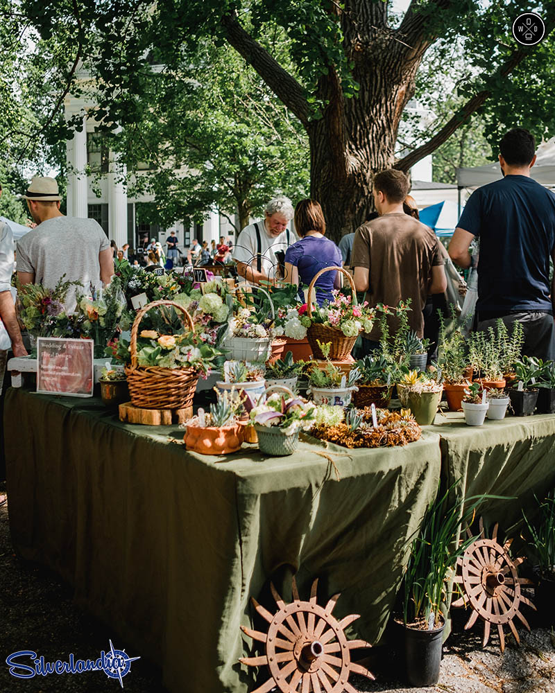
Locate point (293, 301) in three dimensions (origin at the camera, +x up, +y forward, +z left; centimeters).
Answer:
(20, 318, -7)

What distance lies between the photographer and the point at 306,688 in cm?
209

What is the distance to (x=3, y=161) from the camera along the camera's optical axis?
2075 centimetres

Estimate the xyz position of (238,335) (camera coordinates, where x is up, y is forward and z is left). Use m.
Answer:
(0.05, 2.83, 0.15)

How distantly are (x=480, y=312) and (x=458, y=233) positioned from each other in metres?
0.38

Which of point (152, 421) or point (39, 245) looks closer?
point (152, 421)

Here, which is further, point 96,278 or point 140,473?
point 96,278

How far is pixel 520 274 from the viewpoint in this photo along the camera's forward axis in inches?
126

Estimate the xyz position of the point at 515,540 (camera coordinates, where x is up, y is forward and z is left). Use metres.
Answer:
(-0.79, 2.90, -0.97)

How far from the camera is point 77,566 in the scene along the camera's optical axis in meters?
2.86

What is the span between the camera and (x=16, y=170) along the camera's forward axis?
3491 centimetres

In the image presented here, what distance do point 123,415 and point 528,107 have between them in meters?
5.09

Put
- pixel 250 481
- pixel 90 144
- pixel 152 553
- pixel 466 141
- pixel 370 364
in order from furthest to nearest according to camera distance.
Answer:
pixel 466 141
pixel 90 144
pixel 370 364
pixel 152 553
pixel 250 481

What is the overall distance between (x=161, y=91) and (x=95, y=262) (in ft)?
25.1

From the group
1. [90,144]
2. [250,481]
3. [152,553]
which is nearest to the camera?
[250,481]

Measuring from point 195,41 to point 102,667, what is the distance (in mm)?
5395

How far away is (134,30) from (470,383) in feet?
19.3

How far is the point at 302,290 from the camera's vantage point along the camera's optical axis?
3486 millimetres

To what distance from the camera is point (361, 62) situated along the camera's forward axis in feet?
20.7

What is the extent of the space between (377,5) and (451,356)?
4406 mm

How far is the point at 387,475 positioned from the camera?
2.29 metres

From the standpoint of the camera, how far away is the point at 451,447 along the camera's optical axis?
246 centimetres

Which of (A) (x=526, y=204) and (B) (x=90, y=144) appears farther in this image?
(B) (x=90, y=144)
